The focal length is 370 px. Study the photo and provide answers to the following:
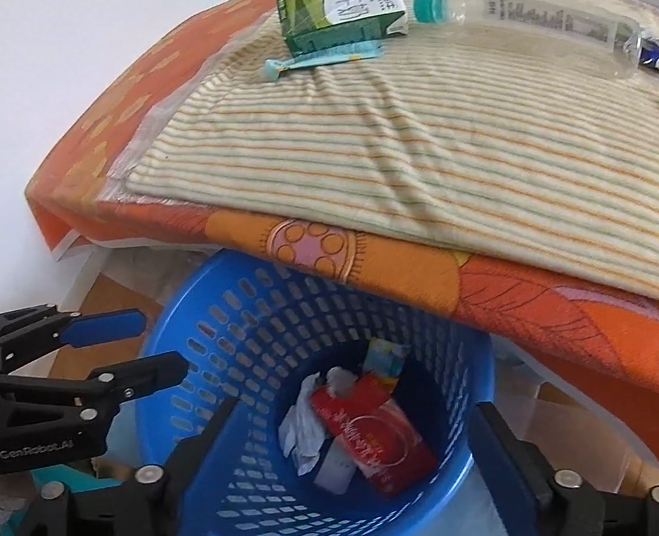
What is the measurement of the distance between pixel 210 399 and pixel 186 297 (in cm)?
9.9

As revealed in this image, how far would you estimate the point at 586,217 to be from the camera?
14.7cm

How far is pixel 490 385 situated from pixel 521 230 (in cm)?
8.4

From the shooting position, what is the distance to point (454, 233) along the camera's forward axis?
0.537ft

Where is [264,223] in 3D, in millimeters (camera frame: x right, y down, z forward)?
(-38, -26, 211)

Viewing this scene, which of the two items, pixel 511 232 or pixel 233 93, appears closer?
pixel 511 232

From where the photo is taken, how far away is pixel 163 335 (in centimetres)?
27.1

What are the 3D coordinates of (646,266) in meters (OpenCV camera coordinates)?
(0.148, -0.005, 0.124)

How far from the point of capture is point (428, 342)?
0.326m

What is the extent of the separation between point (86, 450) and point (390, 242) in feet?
0.555

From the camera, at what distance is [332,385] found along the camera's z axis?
392mm

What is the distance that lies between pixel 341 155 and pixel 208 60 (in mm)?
326

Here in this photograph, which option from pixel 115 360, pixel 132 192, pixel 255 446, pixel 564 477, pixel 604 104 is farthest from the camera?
pixel 115 360

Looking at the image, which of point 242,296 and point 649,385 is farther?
point 242,296

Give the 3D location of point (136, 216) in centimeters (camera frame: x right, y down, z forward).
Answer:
(-16.3, -4.7, 27.6)

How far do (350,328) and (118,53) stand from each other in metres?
0.894

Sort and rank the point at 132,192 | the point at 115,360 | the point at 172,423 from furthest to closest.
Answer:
the point at 115,360 > the point at 132,192 > the point at 172,423

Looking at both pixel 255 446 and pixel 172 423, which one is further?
pixel 255 446

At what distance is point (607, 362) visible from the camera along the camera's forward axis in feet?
0.389

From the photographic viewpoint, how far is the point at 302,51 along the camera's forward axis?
0.288 m

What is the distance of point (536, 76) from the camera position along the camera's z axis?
20.7 centimetres

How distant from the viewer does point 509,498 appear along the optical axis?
6.7cm

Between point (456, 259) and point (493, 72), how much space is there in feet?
0.533
